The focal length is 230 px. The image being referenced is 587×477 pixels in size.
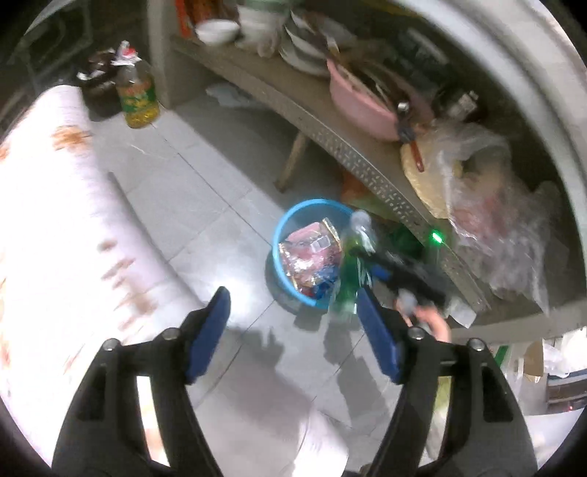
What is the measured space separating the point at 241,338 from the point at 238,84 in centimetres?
68.6

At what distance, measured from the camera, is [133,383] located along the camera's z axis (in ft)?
0.173

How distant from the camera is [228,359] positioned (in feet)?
0.550

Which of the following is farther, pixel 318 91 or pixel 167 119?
pixel 167 119

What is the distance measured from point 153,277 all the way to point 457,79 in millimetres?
817

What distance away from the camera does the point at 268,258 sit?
0.670 meters

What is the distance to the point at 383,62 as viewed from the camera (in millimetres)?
448

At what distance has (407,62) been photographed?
0.422 m

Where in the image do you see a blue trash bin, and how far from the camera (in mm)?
(289, 217), 494 mm

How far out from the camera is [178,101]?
75.1 centimetres

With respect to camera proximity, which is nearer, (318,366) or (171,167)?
(318,366)

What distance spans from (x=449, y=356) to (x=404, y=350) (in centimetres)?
2.1

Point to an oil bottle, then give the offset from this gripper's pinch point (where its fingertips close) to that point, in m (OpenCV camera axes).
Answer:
(137, 98), offset (-0.583, -0.533, 0.439)

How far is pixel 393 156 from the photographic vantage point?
1.436 ft

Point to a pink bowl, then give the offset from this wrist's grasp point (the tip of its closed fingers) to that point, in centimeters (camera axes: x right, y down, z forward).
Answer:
(360, 102), offset (12.2, -27.8, 22.7)

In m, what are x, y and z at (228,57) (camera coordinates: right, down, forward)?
(-0.175, -0.465, 0.442)

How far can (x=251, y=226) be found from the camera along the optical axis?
0.689m

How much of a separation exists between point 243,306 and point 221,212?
0.962 feet

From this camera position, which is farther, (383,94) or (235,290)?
(235,290)

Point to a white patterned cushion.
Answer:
[55,205]

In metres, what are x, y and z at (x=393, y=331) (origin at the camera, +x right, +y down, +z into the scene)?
(0.039, 0.038, 0.076)

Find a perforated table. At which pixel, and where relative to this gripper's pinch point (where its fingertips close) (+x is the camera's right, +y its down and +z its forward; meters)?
[330,135], offset (0.073, -0.237, 0.300)
